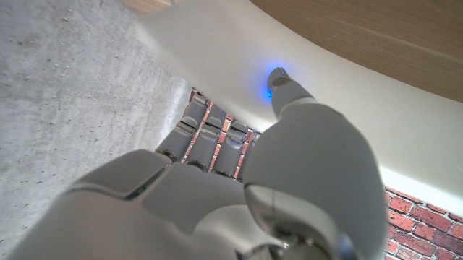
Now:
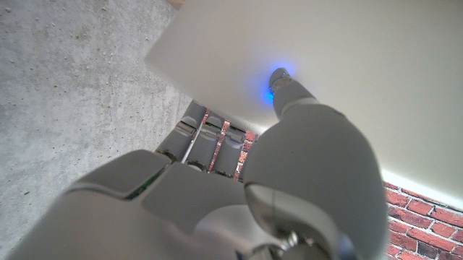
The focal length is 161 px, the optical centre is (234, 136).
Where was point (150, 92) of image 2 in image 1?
[112, 111]
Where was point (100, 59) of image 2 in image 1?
[49, 70]
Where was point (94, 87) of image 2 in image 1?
[33, 100]
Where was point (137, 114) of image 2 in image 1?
[90, 133]
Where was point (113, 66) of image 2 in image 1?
[67, 80]
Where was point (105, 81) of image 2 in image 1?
[52, 95]
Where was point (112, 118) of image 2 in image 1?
[53, 137]
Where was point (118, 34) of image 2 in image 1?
[80, 47]
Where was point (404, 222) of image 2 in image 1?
out of view
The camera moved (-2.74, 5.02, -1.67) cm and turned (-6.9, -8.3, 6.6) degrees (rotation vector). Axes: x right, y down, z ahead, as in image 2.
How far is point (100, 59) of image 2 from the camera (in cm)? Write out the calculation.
Same point in image 1: (49, 70)
Lens distortion: small, but non-square pixels can throw off triangulation
Depth ≈ 43.1 cm
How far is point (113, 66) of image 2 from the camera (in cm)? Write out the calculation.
Same point in image 1: (67, 80)
Lens distortion: small, but non-square pixels can throw off triangulation
Depth ≈ 47.1 cm
